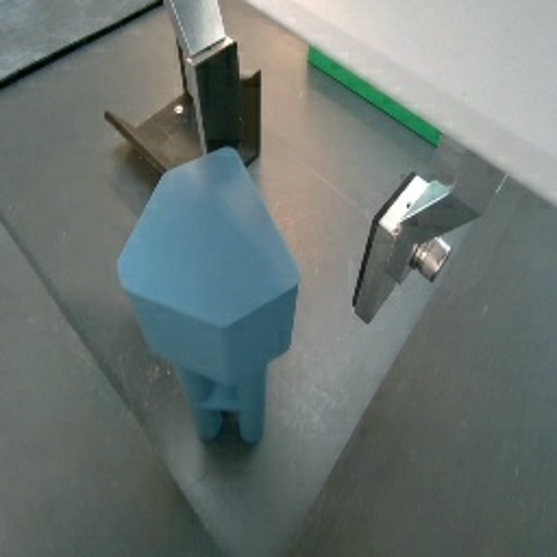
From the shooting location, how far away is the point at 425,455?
0.194 metres

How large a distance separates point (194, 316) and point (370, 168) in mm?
306

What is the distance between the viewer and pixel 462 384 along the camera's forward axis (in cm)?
21.2

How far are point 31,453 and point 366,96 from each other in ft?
1.392

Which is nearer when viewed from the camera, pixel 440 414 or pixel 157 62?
pixel 440 414

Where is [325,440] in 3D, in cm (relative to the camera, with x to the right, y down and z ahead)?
(3.9, 8.8, 24.6)

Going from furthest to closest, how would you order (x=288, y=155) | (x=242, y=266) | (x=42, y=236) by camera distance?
1. (x=288, y=155)
2. (x=42, y=236)
3. (x=242, y=266)

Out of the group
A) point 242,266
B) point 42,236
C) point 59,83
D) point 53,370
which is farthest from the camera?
point 59,83

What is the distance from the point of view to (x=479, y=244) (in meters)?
0.302

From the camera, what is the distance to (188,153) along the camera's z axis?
363 mm

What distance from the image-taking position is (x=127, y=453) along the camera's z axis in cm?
21.5

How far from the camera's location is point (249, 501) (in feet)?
0.746

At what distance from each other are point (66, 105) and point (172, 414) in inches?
12.94

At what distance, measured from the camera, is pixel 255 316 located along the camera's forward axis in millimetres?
121

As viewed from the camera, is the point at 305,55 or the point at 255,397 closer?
the point at 255,397

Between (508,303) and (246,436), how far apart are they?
0.640 feet

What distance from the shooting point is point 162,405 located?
25.3 centimetres

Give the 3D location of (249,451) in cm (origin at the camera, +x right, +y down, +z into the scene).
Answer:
(-1.6, 9.3, 24.1)

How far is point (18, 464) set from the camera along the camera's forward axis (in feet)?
0.581

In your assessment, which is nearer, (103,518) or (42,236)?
(103,518)

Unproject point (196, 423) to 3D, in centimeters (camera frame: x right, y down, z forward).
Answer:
(-4.9, 7.1, 22.1)

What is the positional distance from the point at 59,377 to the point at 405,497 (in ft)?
0.735

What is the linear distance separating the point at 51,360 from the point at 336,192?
27.4 centimetres
